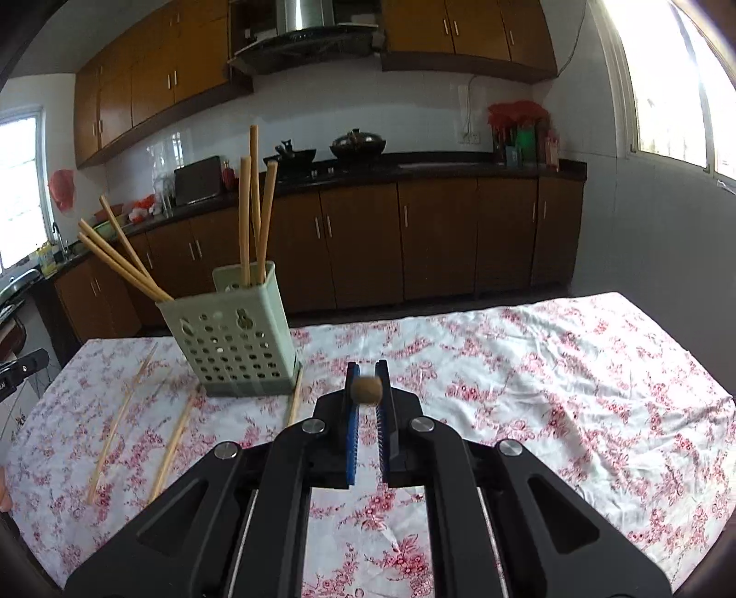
Find the real distance, not the image one, between the spot at 266,82 and the green holder at 230,331.
=> about 198.5 cm
Depth to the green holder at 230,331, please.
=> about 26.2 cm
What's the camera's distance to the spot at 493,479?
=> about 6.2 cm
